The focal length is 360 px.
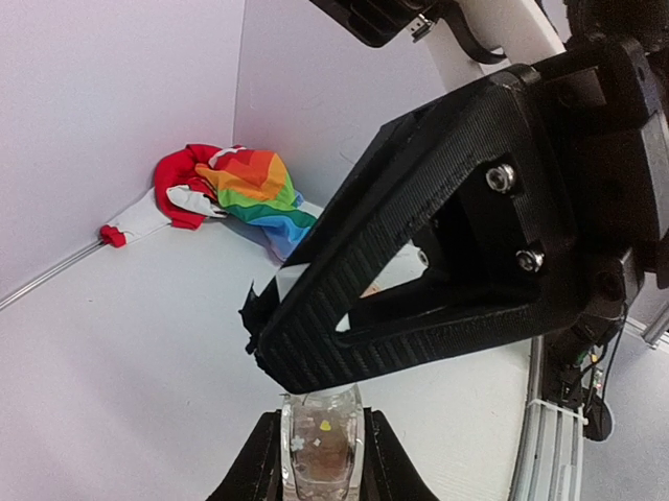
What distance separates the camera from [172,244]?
22.63 inches

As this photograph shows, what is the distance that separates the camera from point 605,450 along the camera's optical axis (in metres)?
0.33

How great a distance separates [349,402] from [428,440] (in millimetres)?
352

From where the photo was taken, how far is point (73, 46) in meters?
0.38

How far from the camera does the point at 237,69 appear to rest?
72.9cm

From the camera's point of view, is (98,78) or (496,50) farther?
(98,78)

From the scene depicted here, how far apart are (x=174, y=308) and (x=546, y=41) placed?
1.635 feet

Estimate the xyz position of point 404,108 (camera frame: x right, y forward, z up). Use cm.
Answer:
(14.3, 60.6, 24.7)

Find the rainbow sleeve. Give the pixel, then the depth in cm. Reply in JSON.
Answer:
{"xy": [256, 188], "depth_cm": 63.7}

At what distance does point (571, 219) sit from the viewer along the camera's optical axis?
68 mm

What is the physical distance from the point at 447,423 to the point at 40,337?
544 millimetres

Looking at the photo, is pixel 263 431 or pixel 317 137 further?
pixel 317 137

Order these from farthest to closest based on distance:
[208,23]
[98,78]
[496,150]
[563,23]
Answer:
[208,23] > [98,78] > [563,23] > [496,150]

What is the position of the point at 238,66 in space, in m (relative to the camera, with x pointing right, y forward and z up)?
(-0.197, 0.727, 0.405)

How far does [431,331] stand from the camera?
0.244 ft

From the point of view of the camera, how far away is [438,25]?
9.2 cm

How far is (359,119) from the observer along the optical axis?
0.66 metres

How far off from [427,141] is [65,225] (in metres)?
0.63

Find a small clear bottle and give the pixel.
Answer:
[322, 447]
